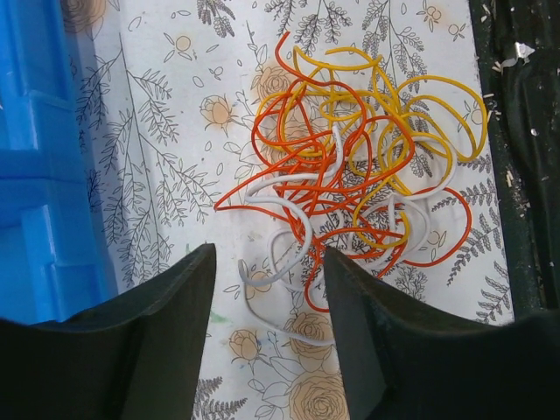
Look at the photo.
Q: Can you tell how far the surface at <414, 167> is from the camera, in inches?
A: 7.7
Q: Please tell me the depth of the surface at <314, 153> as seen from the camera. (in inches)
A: 7.7
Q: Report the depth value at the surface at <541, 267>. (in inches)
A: 7.7
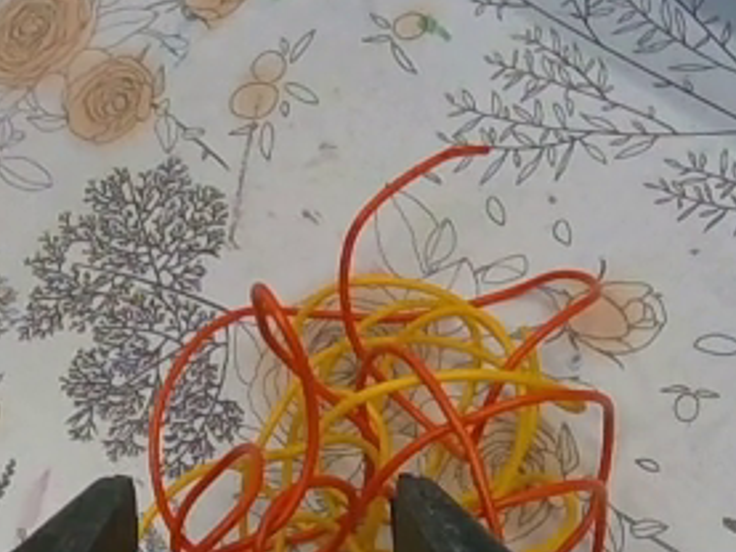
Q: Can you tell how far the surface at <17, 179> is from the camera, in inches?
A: 10.9
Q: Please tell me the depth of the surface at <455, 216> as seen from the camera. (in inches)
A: 9.3
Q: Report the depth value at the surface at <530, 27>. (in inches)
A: 9.9
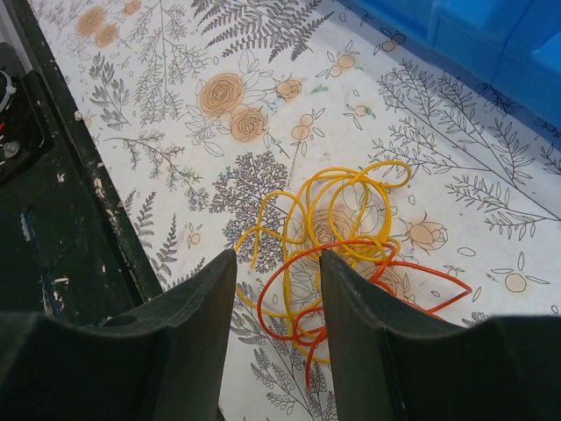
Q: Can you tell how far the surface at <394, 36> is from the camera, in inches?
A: 9.2
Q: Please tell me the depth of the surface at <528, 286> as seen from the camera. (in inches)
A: 6.5
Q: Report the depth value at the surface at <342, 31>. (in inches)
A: 9.8
